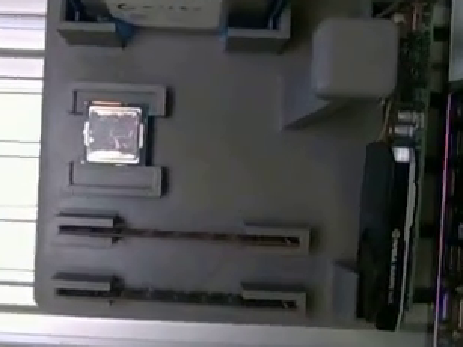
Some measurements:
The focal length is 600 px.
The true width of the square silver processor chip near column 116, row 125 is three centimetres.
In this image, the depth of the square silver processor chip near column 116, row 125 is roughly thirty-four centimetres.
